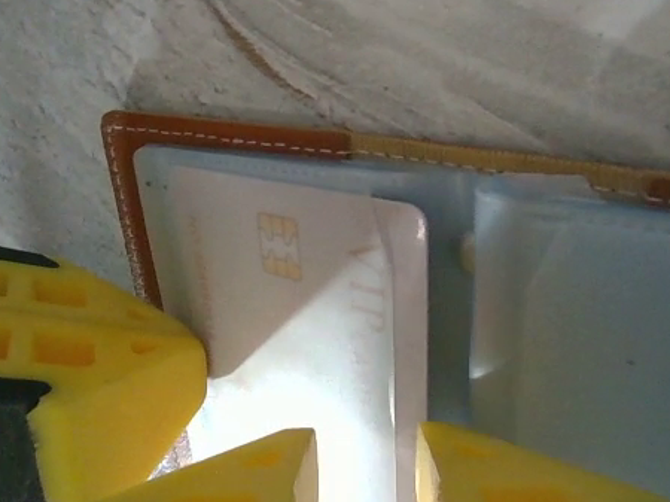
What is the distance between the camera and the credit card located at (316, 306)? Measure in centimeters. 10.1 centimeters
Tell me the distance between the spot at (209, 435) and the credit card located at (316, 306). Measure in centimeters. 5.6 centimeters
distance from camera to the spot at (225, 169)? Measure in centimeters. 10.2 centimeters
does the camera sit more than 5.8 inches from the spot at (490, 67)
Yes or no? no
